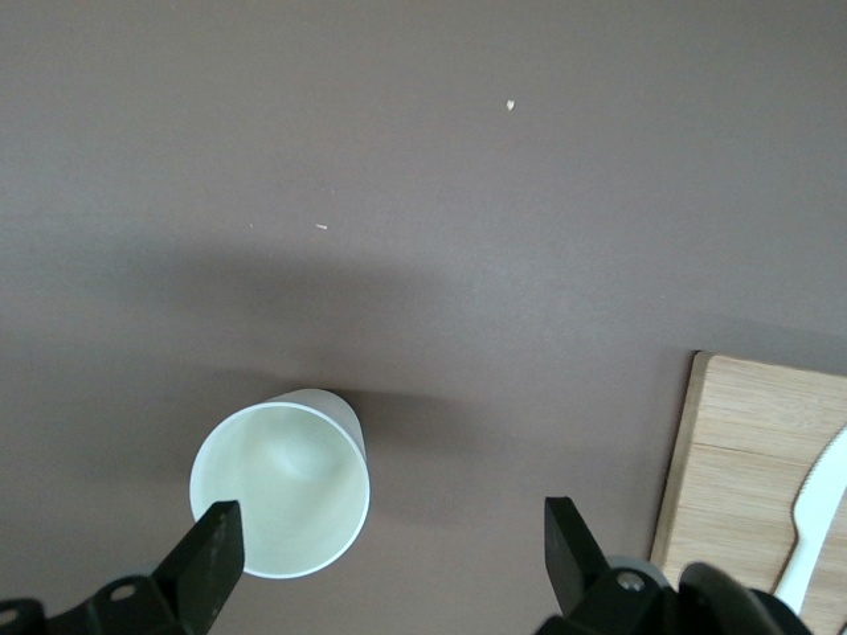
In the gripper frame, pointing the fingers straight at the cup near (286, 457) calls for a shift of 6.8 cm left and 3.3 cm down.
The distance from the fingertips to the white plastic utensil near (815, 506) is 27.1 cm.
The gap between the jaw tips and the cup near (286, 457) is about 14.5 cm.
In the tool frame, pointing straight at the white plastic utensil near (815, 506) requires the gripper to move down.
